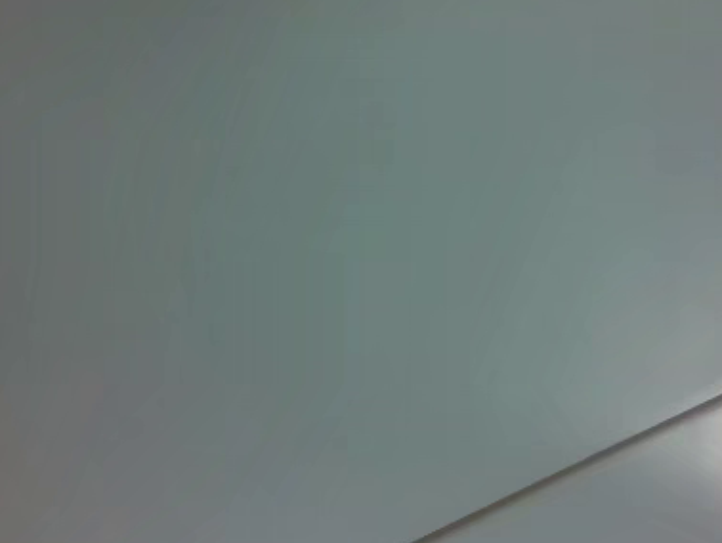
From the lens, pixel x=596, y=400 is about 64 cm away.
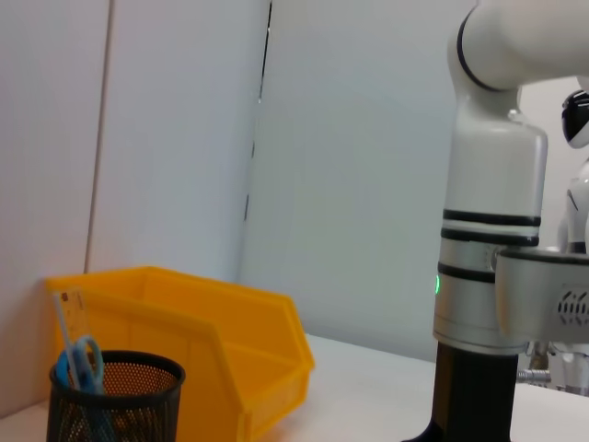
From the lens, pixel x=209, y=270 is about 86 cm away.
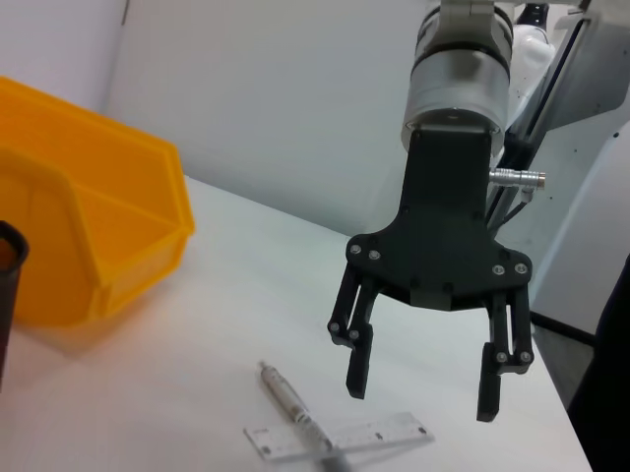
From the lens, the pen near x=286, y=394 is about 42 cm away.
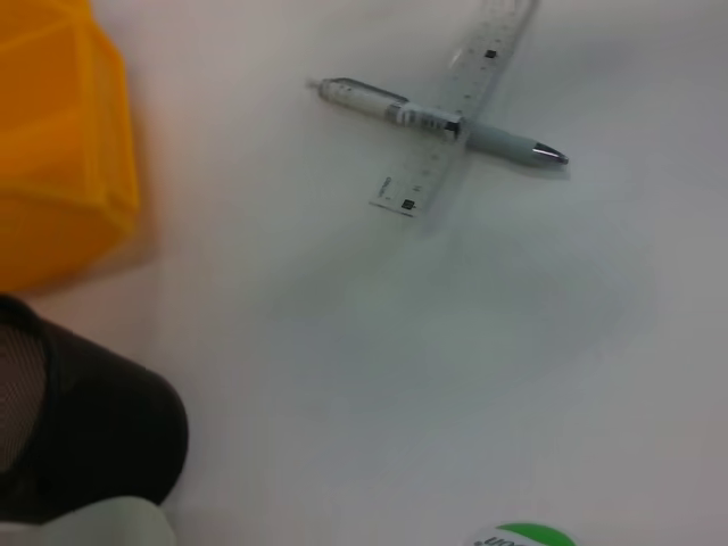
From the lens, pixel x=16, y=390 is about 31 cm away.
